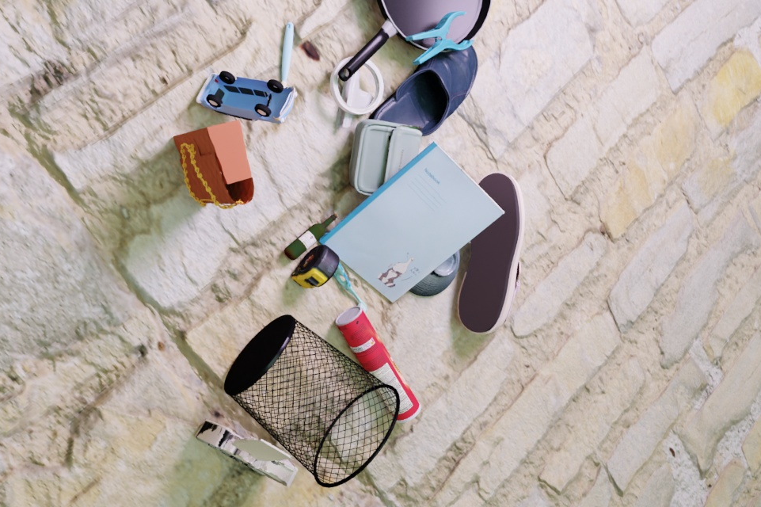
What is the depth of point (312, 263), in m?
1.130
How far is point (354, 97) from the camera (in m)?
1.168
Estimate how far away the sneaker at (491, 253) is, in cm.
133.2
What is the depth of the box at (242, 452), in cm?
105.6
